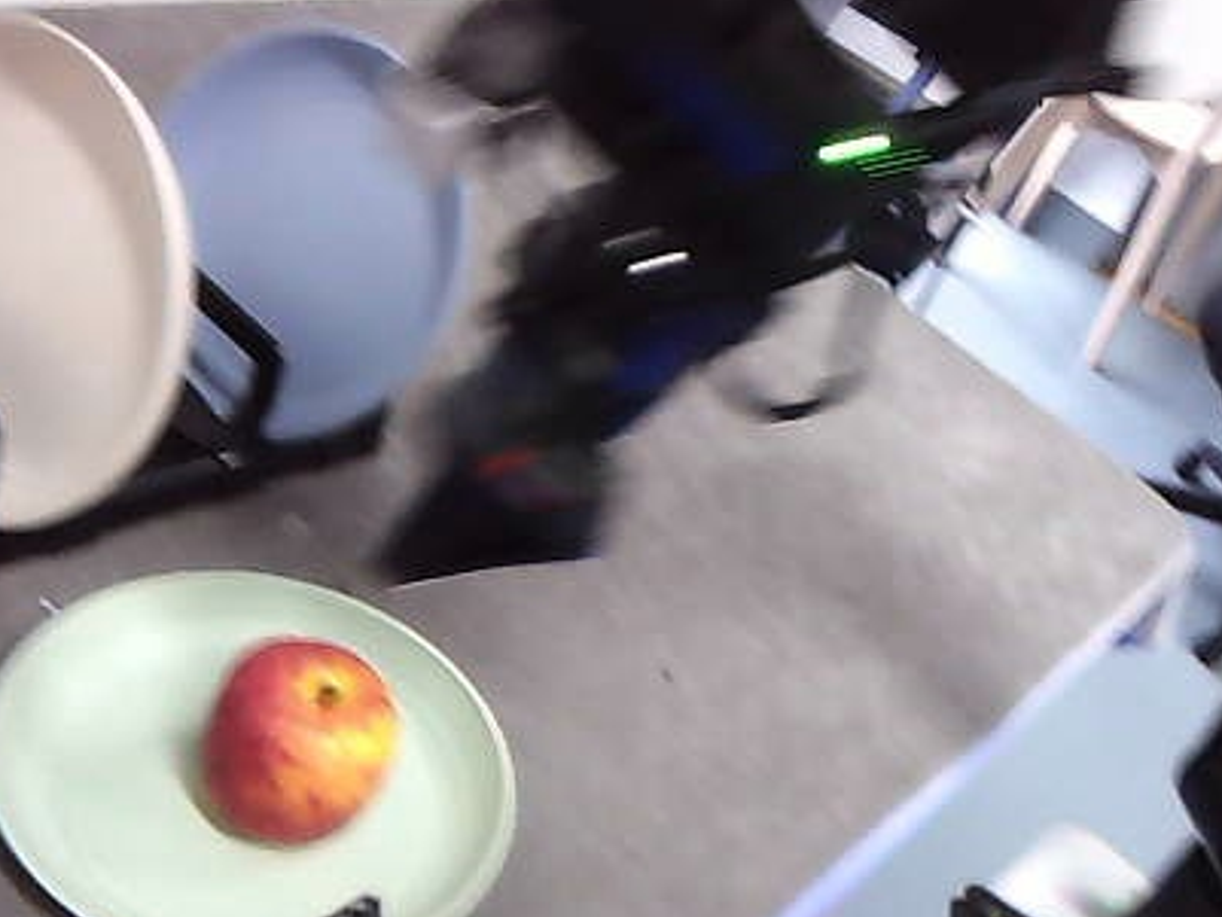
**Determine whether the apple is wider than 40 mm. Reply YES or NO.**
YES.

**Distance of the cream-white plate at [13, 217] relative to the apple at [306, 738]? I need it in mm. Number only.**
270

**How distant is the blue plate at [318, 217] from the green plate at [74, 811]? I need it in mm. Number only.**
328

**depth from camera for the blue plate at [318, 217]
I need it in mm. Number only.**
690

